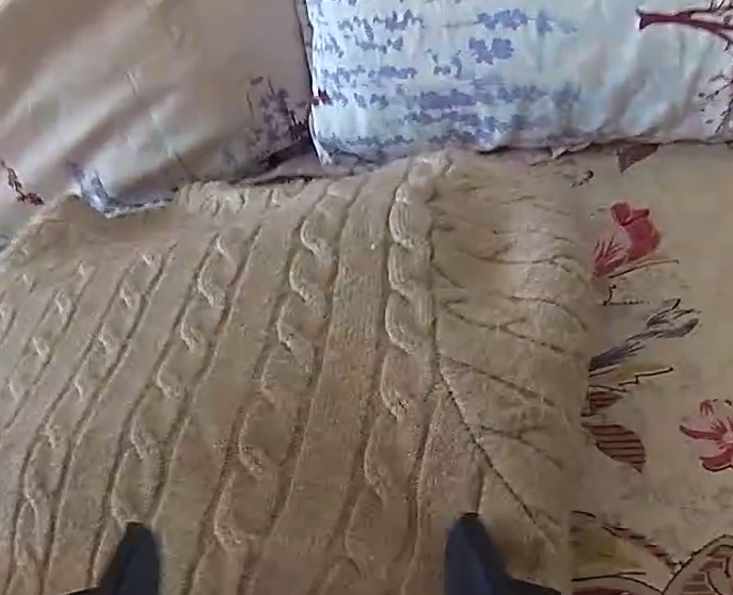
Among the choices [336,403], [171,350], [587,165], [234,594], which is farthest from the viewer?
[587,165]

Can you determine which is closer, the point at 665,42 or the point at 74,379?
the point at 74,379

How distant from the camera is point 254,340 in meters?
0.17

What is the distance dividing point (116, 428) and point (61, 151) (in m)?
0.21

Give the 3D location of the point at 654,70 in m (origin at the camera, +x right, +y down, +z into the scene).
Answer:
(0.107, -0.085, 0.217)

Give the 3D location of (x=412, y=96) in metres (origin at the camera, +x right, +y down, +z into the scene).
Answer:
(0.019, -0.082, 0.259)

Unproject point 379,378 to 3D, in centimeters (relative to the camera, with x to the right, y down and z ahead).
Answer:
(0.3, 1.8, 15.0)

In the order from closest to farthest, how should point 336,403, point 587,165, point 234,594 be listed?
point 234,594 → point 336,403 → point 587,165

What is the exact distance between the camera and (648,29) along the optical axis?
8.24 inches

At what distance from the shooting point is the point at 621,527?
5.85 inches

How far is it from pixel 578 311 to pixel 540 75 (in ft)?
0.39

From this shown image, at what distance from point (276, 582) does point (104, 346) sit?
3.76 inches

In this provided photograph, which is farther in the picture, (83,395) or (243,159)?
(243,159)

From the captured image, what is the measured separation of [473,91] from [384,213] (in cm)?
8.8

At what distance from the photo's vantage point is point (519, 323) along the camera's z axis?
6.05 inches

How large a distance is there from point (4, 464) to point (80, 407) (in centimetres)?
2.7

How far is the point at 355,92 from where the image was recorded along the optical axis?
0.27 metres

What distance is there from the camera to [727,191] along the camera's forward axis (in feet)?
0.75

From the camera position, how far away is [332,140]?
11.49 inches

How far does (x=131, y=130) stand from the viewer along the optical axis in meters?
0.30

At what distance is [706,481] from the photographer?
150mm

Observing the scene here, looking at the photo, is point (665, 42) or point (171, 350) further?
point (665, 42)
